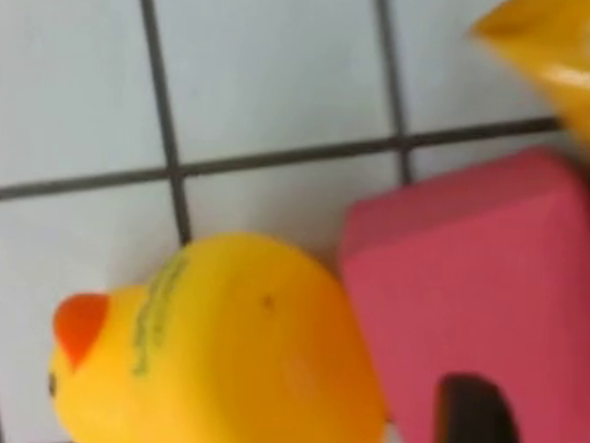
<question>The pink block @ [493, 302] is how far from the duck @ [229, 385] in centimeters? No need to be exact. Digits only.</question>
<answer>4</answer>
<question>Is it the duck @ [229, 385] or point [68, 77] that's closer to the camera?</question>
<answer>duck @ [229, 385]</answer>
<question>Depth estimate for the pink block @ [493, 302], please. Measure in centimeters. No need to be exact. Digits only.</question>
<answer>16</answer>
<question>Tell me the distance from the viewpoint to point [381, 396]. Measure in centimeters. No need to be exact. Digits only.</question>
<answer>17</answer>
<question>For this image, is point [532, 147] less than 11 centimetres away from the camera? Reply YES or NO.</question>
<answer>NO</answer>
<question>the depth at point [495, 110] in centimeters? No need to be exact. Digits only.</question>
<answer>18</answer>
<question>Which has more distance from the camera: point [585, 52] or point [167, 116]?</question>
<answer>point [167, 116]</answer>
<question>So how far is point [68, 77] from point [381, 396] in centimeters? No need to be exact. Digits only.</question>
<answer>8</answer>
